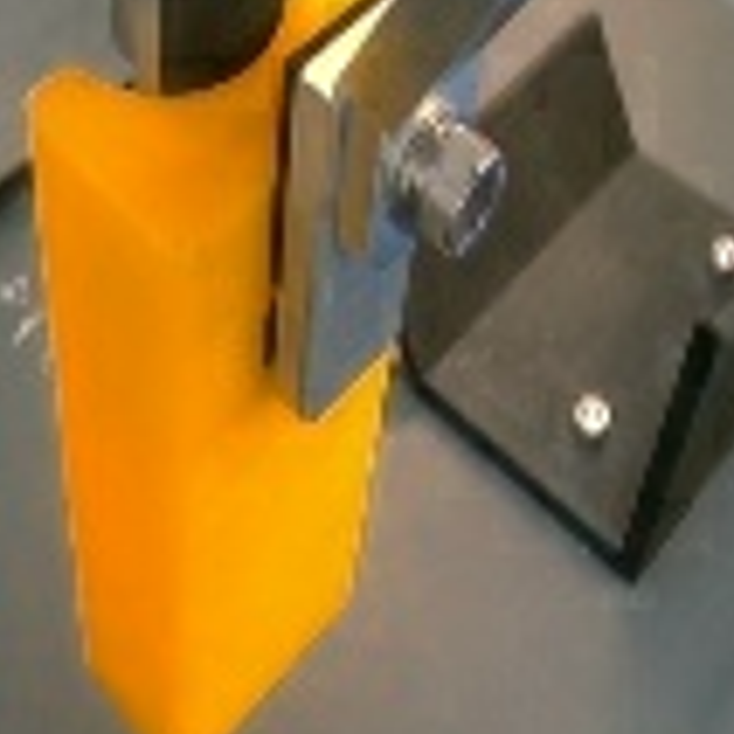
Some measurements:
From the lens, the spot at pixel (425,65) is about 11.4 centimeters away.
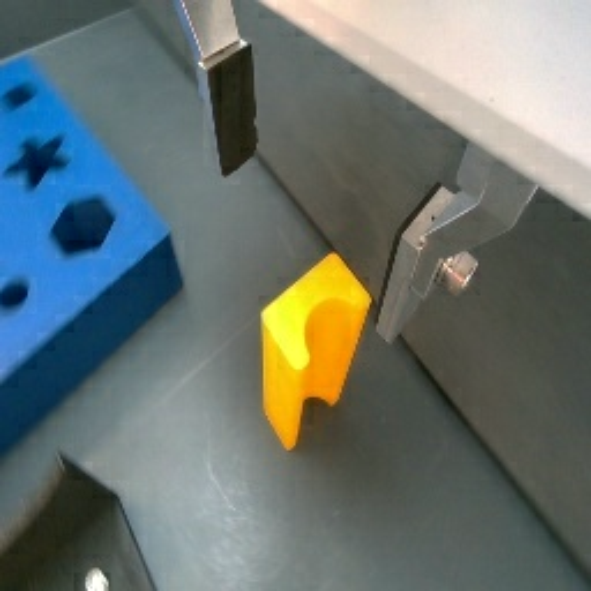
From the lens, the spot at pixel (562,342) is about 21.6 centimeters away.
